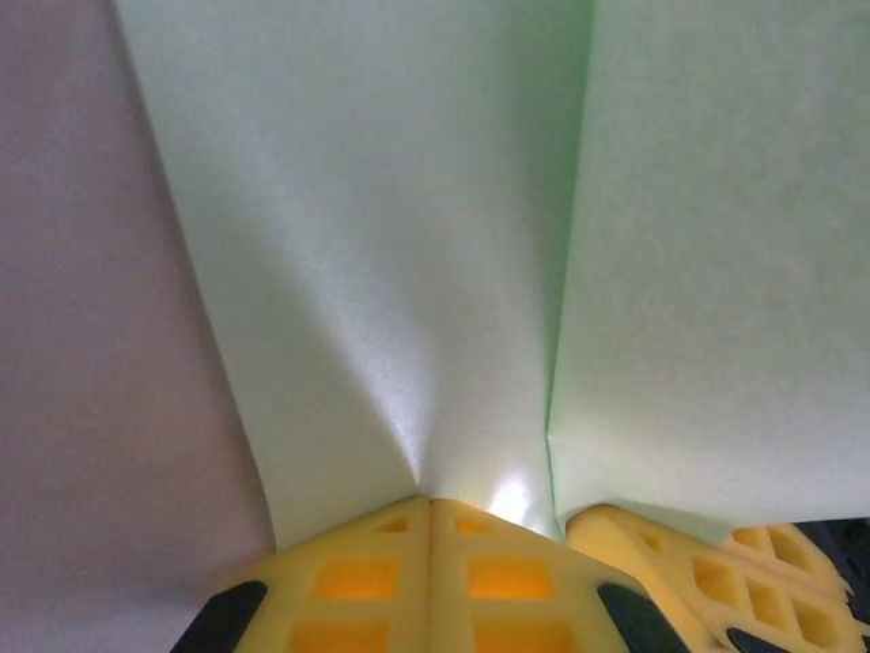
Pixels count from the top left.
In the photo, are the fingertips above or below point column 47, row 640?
Above
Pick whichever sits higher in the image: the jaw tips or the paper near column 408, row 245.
The paper near column 408, row 245
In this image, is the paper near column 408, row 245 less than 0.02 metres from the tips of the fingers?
No
